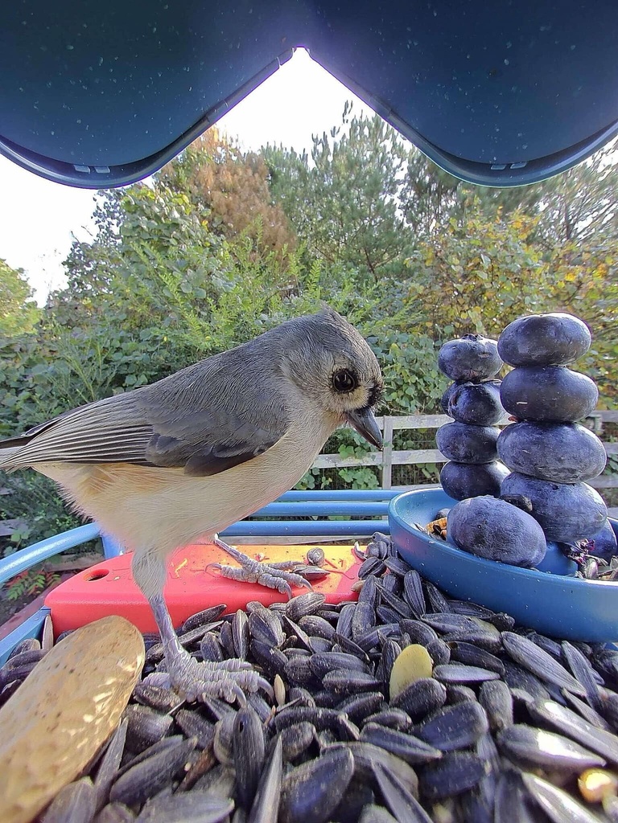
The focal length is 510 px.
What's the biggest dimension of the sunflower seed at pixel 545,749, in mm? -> Approximately 14 mm.
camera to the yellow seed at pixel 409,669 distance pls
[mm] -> Approximately 76 mm.
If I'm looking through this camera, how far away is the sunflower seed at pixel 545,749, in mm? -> Approximately 63 mm.
